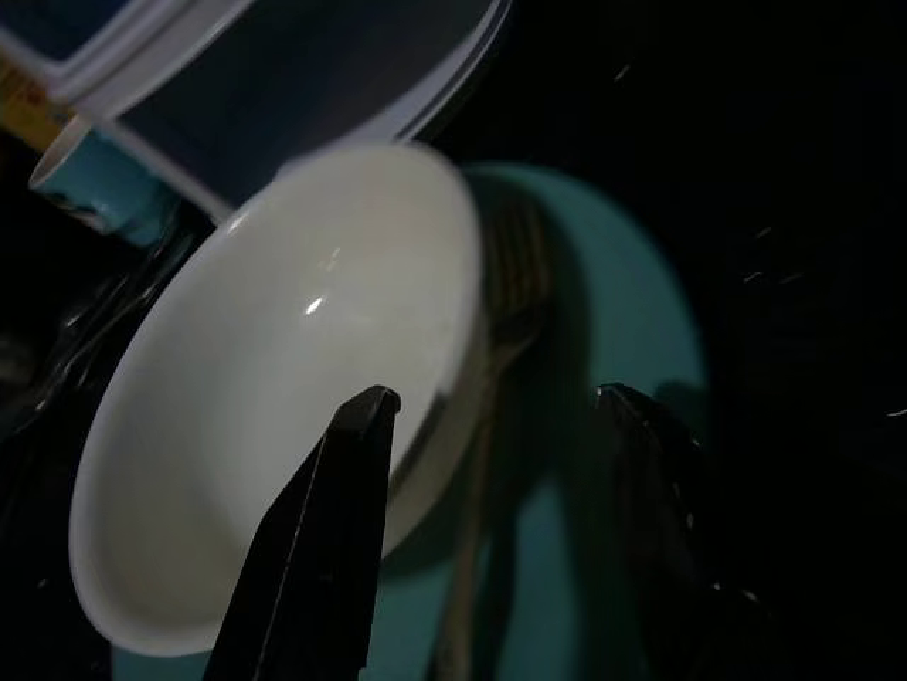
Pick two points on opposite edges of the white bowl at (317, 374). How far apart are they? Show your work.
True span ≈ 13.7 cm
Opposite edges: (102, 634), (468, 193)
Apparent span = √((468 − 102)² + (634 − 193)²) = 573 px
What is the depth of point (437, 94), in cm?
26.0
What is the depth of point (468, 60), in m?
0.257
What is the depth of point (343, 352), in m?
0.203
